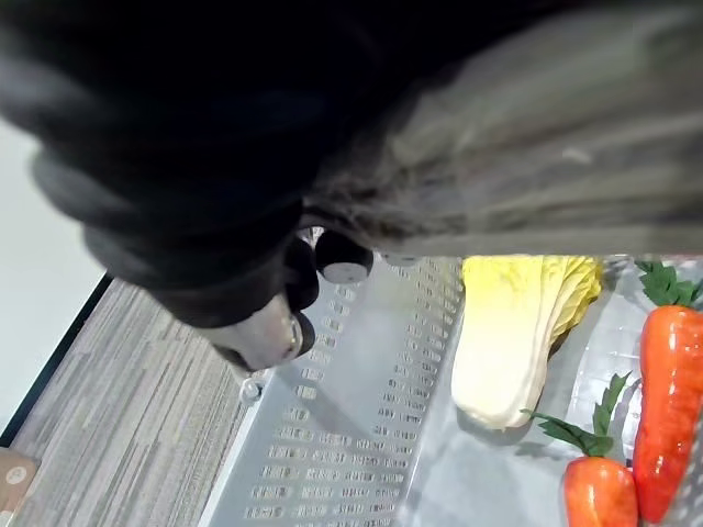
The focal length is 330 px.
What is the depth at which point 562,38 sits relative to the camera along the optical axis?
0.043 metres

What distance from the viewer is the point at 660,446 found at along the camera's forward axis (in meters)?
0.218

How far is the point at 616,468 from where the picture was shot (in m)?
0.226

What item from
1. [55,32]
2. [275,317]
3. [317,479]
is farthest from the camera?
[317,479]

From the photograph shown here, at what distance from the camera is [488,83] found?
5.0 centimetres

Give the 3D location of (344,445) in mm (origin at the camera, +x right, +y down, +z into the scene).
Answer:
(1, 117, 232)

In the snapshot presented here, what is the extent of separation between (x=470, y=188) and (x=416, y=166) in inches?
0.44

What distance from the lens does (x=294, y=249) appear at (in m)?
0.094

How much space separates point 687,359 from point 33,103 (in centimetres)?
33.6

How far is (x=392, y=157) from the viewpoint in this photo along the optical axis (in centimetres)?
6.4

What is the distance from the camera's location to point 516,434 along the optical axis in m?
0.264

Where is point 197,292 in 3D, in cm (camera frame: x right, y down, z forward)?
(-3.0, 0.3, 6.9)

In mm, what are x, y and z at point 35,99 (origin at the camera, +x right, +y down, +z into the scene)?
(-42, -24, 44)

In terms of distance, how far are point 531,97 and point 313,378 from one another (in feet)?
0.620

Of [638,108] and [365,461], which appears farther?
[365,461]

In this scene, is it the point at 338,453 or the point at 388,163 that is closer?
the point at 388,163

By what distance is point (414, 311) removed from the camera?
0.915ft

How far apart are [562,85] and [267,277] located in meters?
0.061

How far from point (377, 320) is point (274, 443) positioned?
108 millimetres

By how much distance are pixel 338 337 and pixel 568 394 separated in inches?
7.87

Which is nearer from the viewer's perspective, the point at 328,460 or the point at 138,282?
the point at 138,282

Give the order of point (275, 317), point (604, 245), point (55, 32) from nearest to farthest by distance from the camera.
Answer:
point (55, 32) → point (604, 245) → point (275, 317)

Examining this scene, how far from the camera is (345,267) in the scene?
101 millimetres
